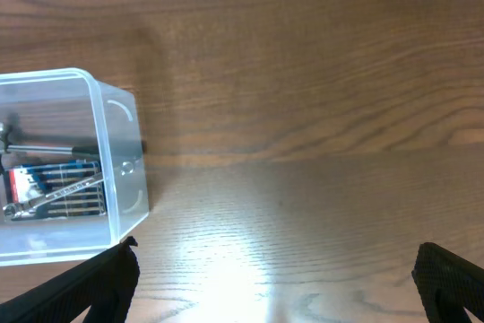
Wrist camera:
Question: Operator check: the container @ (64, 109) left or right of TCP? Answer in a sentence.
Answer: To grasp the container, the jaws have to slide left.

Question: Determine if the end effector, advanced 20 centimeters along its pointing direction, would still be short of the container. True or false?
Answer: true

